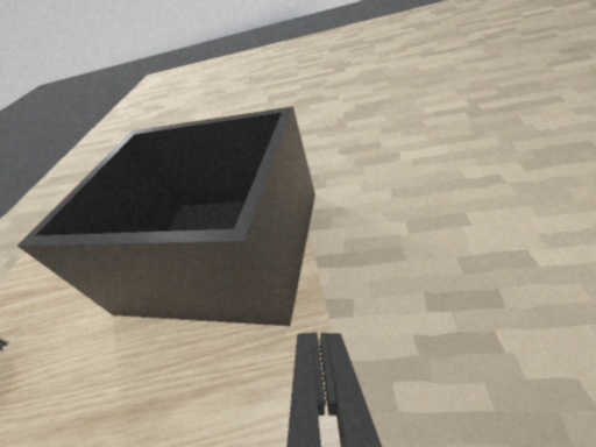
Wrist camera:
Please estimate how far the bin at (189, 196) lies from the point at (227, 157). Roughly is fine.
=> 70 millimetres.
please estimate depth for the bin at (189, 196)
Roughly is fine.
=> 297 millimetres.
What is the range offset of the point at (434, 22) behind the point at (490, 158)? Roughly is fine.
=> 258 millimetres.
What depth would a depth sensor at the camera report for the point at (79, 285)? Roughly is fine.
=> 203 millimetres.
